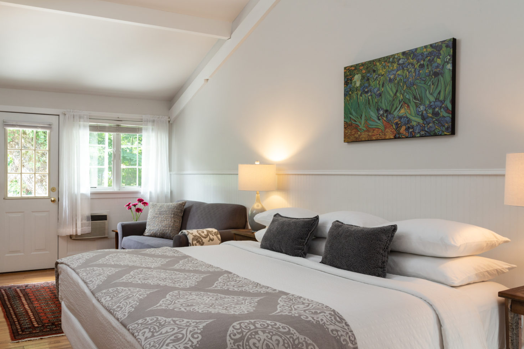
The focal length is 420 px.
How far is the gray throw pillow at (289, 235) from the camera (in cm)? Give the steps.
Endpoints: (268, 226), (312, 237)
Physical span: about 29.3 cm
Apparent span = sqrt((312 - 268)^2 + (237 - 226)^2) = 45 px
Distance = focal length * physical span / apparent span = 420 * 29.3 / 45 = 273.5 cm
